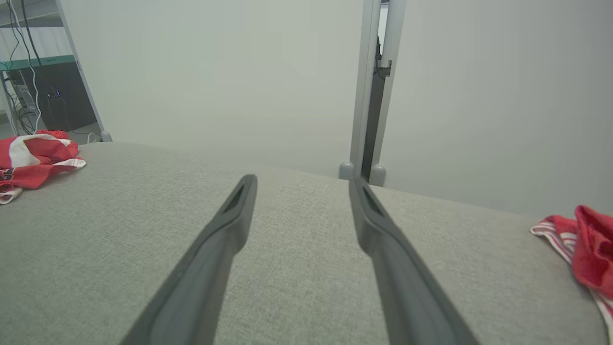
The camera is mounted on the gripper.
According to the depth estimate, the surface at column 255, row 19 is 56.4 cm from the camera.
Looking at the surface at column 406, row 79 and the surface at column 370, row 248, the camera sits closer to the surface at column 370, row 248.
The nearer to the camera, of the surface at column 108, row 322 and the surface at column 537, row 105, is the surface at column 108, row 322.
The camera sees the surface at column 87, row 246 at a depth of 20.4 cm.
